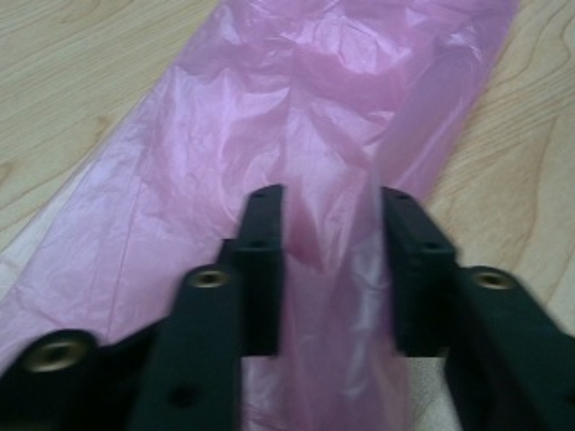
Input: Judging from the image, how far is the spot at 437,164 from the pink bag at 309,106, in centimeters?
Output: around 4.3 cm
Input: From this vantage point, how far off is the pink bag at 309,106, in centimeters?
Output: around 12.5 cm
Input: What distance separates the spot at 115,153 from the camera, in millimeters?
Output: around 129 mm
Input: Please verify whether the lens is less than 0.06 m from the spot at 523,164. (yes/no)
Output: no
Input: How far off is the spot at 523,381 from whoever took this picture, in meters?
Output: around 0.049 m
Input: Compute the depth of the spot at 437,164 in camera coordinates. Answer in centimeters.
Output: around 11.5 cm
